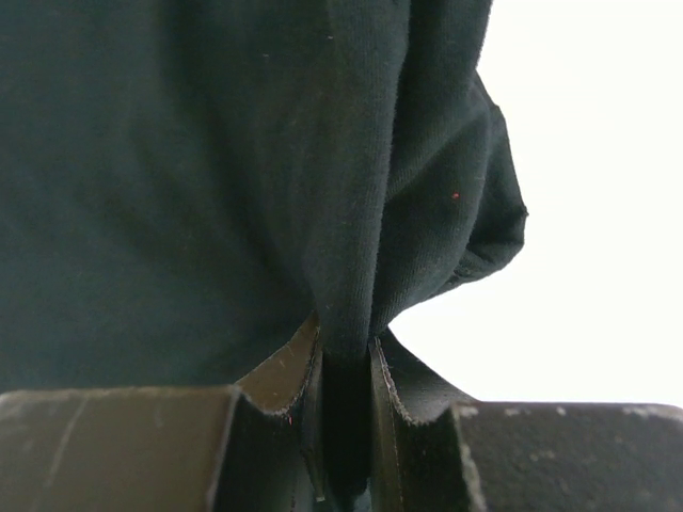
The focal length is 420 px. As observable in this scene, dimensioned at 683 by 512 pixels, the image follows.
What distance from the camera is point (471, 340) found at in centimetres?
36.4

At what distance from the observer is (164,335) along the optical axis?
0.542 feet

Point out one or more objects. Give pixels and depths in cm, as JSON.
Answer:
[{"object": "large black soft t-shirt", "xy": [213, 160], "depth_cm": 15.5}]

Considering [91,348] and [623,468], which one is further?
[91,348]

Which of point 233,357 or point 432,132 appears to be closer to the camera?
point 432,132

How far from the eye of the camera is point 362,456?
0.114 metres

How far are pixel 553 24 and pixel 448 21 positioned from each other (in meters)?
0.209

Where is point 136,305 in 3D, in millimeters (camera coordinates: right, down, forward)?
(-85, 17, 165)

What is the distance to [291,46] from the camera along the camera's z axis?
0.446 ft

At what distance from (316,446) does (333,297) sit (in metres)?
0.039

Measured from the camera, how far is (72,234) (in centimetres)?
16.6

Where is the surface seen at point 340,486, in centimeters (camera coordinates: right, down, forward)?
(-0.3, 6.2, 11.4)

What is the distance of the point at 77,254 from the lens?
0.166 metres

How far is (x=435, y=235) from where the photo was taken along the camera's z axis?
131mm

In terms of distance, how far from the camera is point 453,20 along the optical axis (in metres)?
0.118

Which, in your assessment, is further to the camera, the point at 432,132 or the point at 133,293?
the point at 133,293

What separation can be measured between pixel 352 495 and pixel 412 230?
7.8 cm

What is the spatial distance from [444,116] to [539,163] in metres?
0.205
